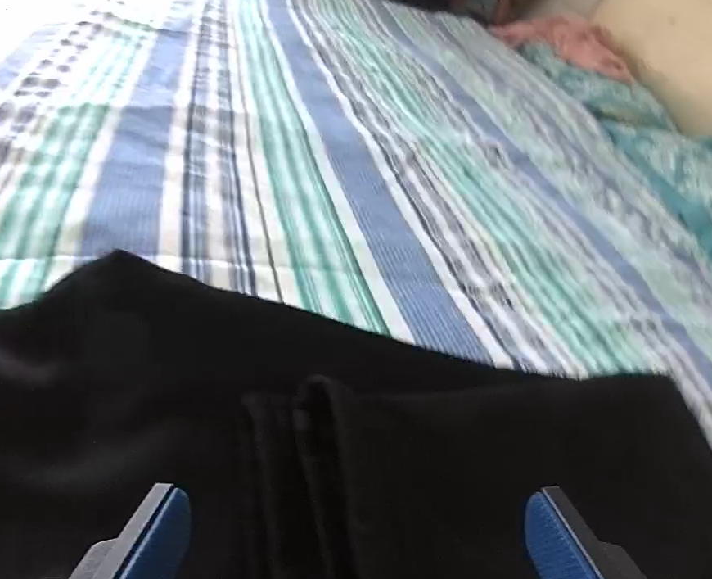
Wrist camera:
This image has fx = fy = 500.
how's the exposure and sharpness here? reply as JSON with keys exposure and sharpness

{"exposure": "bright, washed out at the upper left, with little detail in the dark areas", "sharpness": "somewhat soft"}

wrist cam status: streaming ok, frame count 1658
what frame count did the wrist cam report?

The wrist cam reported a frame count of 1658.

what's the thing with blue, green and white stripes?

It's a striped fabric sheet, probably a bedspread, spread out flat.

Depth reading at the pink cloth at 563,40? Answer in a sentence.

The distance from the camera to the pink cloth at 563,40 is 138.9 centimetres.

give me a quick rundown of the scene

A folded black cloth or garment lies in the foreground on a striped blue, green and white sheet. Pink and teal fabric is bunched up at the upper right, next to a beige surface. The tips of two blue-padded gripper fingers show at the bottom edge.

